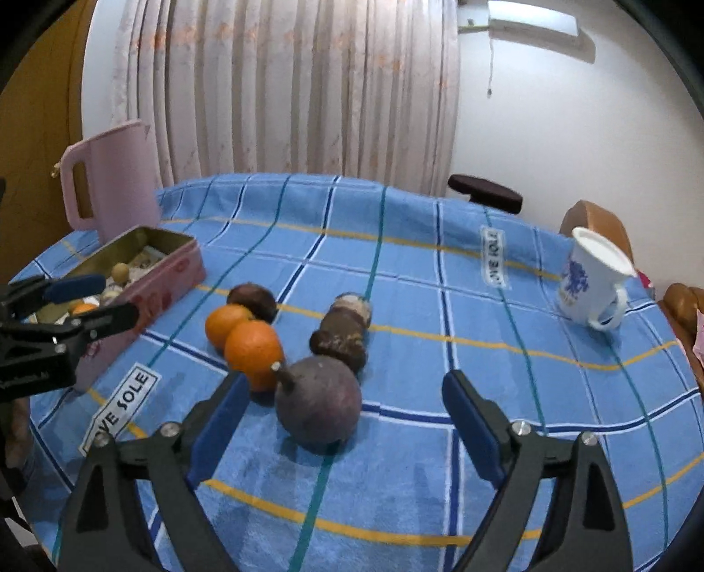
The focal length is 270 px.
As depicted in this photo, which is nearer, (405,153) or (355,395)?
(355,395)

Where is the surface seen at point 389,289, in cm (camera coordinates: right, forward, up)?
(4.6, 27.0, 1.2)

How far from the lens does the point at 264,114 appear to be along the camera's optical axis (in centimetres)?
100.2

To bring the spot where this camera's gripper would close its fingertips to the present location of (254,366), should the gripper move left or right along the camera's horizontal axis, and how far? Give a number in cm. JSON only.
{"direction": "left", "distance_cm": 5.3}

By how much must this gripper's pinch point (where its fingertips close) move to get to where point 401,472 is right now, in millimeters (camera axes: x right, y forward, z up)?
(32, 1, -62)

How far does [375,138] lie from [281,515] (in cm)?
181.8

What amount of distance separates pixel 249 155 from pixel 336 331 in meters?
1.188

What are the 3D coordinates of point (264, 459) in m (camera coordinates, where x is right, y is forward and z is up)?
(-0.047, 0.133, -0.092)

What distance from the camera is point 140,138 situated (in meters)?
0.303

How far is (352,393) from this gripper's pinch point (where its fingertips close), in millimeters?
13

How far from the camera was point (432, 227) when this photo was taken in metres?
0.333

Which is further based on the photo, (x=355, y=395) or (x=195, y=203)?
(x=195, y=203)

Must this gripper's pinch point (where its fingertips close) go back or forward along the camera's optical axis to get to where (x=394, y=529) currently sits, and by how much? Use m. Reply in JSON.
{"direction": "back", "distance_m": 0.028}

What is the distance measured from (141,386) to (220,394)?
136 mm

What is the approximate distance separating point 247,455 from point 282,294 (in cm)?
15.7

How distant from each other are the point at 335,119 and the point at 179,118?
786 mm

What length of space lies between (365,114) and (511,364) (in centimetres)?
160.3

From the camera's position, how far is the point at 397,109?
1.467 metres

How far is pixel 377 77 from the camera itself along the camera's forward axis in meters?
1.210

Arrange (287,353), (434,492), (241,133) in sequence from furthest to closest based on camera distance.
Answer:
(241,133) → (287,353) → (434,492)

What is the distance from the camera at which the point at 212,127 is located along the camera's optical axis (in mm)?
843

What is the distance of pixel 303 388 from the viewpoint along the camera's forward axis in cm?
12.8

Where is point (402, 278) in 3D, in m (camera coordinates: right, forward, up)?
(0.063, 0.288, 0.025)

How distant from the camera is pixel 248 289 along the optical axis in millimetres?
208

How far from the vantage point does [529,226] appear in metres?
0.317

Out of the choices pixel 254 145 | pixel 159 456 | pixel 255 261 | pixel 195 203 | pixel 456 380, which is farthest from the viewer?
pixel 254 145

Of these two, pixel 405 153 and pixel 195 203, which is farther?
pixel 405 153
